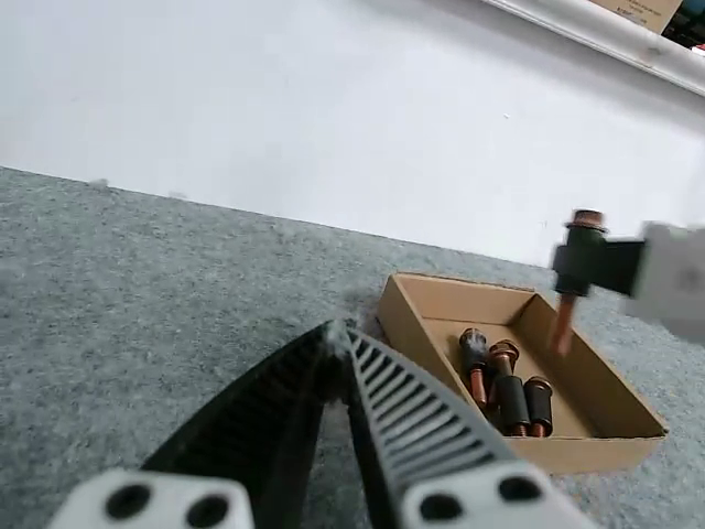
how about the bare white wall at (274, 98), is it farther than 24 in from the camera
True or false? false
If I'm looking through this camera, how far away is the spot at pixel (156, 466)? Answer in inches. 3.2 in
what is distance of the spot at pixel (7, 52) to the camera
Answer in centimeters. 36.3 cm
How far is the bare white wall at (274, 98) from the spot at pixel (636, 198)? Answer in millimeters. 438 mm
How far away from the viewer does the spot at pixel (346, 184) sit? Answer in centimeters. 49.2 cm
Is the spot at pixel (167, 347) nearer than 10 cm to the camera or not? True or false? false
